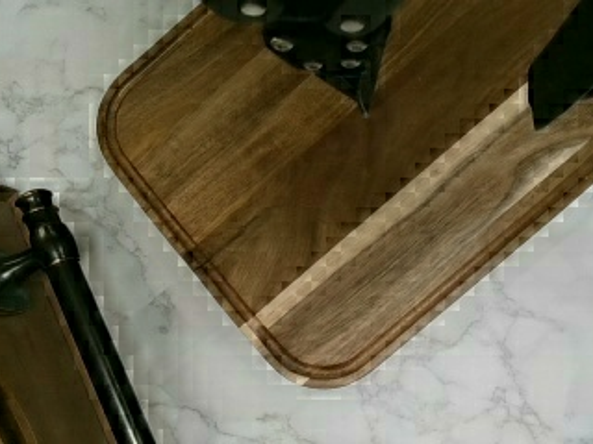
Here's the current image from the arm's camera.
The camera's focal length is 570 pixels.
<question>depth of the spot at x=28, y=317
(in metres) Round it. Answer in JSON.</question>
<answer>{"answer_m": 0.43}</answer>
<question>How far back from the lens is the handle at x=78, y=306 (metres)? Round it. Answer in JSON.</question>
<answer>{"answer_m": 0.39}</answer>
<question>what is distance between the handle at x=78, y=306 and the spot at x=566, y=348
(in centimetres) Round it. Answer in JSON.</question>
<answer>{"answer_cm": 35}</answer>
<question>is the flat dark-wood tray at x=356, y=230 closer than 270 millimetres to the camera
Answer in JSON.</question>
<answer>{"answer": false}</answer>
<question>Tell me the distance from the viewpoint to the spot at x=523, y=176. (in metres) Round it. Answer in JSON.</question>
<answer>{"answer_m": 0.42}</answer>
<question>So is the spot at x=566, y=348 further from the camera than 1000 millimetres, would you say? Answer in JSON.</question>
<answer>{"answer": false}</answer>
